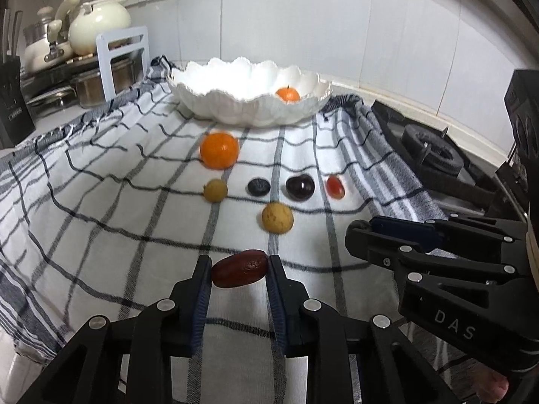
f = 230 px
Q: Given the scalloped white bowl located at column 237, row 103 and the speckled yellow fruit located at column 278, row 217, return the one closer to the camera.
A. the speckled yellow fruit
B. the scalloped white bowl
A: A
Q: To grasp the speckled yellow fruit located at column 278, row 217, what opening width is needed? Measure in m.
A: 0.026 metres
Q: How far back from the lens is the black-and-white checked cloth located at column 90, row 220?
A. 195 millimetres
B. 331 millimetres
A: A
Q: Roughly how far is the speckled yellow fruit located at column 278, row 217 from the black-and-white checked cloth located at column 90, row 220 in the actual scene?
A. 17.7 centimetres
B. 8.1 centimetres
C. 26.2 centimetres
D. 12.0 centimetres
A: A
